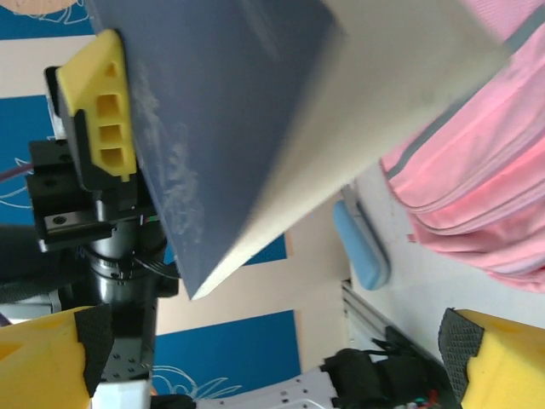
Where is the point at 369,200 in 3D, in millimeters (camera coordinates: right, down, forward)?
(176, -7, 598)

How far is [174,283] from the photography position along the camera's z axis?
0.276 metres

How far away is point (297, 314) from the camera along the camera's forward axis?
78.3cm

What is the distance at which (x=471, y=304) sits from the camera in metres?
0.378

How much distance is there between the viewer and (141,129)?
145 millimetres

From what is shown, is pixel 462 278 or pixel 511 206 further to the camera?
pixel 462 278

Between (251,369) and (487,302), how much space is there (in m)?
0.571

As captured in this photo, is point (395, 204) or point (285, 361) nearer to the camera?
point (395, 204)

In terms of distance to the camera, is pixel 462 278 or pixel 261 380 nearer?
pixel 462 278

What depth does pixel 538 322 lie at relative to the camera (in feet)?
0.975

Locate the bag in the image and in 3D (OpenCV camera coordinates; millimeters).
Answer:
[477,153], at (150, -37, 242)

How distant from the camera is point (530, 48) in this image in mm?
199

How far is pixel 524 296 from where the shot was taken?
1.007 feet

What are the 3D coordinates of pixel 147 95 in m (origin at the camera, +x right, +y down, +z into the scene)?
(-0.048, -0.042, 0.130)

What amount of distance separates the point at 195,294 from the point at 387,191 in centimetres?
45.4

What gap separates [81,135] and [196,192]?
0.074 metres

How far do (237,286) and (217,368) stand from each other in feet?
0.630

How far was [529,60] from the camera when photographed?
202mm
